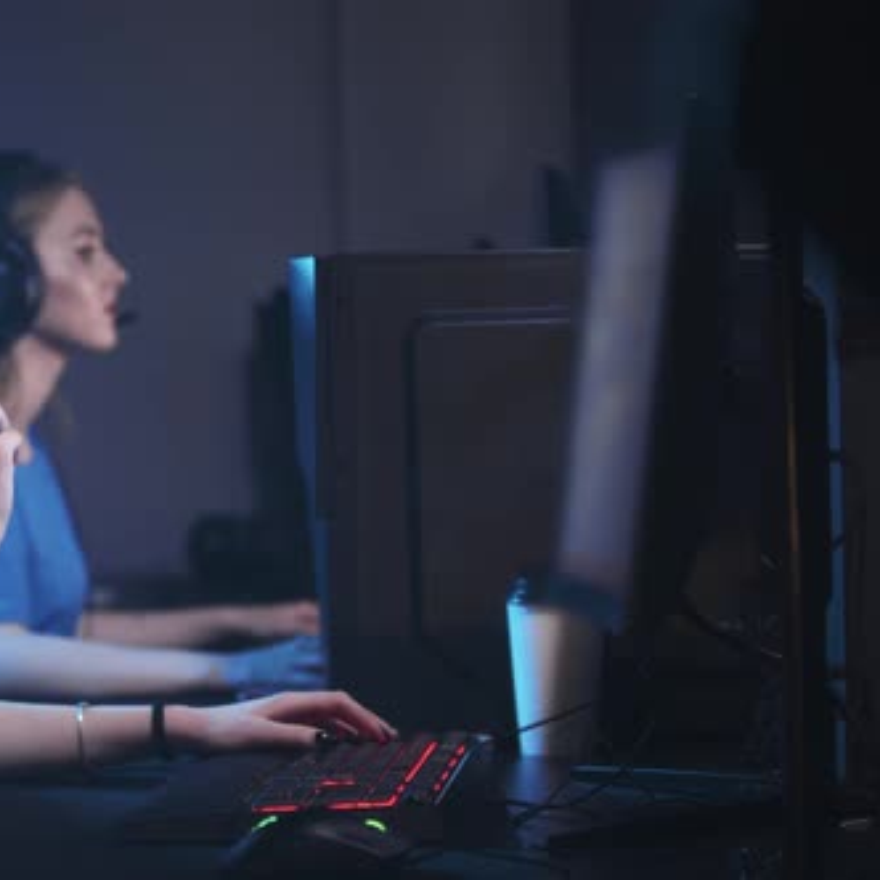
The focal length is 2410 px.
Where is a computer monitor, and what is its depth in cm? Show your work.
Pixel: (648, 383)
Edges: (616, 626), (685, 139)
Size in the image = √((685 - 616)² + (626 - 139)²) = 492 px
Physical size ≈ 27.8 cm
Distance = focal length · physical size / size in the image = 2410 · 27.8 / 492 = 136.2 cm
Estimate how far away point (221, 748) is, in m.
1.777
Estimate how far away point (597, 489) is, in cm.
136.7
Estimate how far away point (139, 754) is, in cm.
177.6
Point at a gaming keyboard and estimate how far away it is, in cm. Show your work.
Pixel: (319, 785)
Edges: (123, 823), (491, 764)
Size in the image = √((491 - 123)² + (823 - 764)²) = 373 px
Physical size ≈ 24.7 cm
Distance = focal length · physical size / size in the image = 2410 · 24.7 / 373 = 159.6 cm
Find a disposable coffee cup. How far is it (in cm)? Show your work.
Pixel: (552, 674)
Edges: (534, 584), (565, 756)
Size in the image = √((565 - 534)² + (756 - 584)²) = 175 px
Physical size ≈ 13.0 cm
Distance = focal length · physical size / size in the image = 2410 · 13.0 / 175 = 179.0 cm
